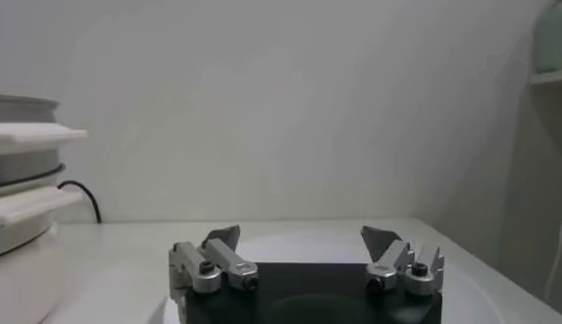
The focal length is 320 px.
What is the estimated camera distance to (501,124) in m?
0.617

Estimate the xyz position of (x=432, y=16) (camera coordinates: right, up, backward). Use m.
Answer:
(0.280, 0.270, -0.581)

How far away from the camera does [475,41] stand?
59.1cm

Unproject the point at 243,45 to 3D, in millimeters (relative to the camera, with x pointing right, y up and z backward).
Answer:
(-68, 214, -587)

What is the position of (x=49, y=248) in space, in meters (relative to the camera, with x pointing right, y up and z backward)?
(-0.232, -0.087, -0.325)

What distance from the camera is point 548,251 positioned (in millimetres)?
659

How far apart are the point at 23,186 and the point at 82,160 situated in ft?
1.233

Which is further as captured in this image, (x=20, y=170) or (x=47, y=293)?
(x=47, y=293)

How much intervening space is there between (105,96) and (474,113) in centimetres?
70.7

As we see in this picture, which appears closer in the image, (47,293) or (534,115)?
(47,293)

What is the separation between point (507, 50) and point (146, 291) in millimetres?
726

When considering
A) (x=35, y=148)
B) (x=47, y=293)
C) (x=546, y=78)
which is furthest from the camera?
(x=546, y=78)

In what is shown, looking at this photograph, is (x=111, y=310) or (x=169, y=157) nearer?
(x=111, y=310)

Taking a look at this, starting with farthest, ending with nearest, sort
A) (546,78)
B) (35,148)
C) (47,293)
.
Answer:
1. (546,78)
2. (47,293)
3. (35,148)

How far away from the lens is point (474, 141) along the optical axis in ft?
2.039

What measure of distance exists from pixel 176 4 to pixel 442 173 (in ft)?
1.967

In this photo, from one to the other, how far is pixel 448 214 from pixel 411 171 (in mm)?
122

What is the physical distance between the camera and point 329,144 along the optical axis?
616 millimetres

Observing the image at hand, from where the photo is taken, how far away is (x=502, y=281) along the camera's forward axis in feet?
1.284

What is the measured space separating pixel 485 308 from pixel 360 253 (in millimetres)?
186

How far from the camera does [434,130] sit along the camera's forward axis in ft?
2.021

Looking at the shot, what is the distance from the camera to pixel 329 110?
606 millimetres

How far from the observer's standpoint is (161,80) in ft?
1.966
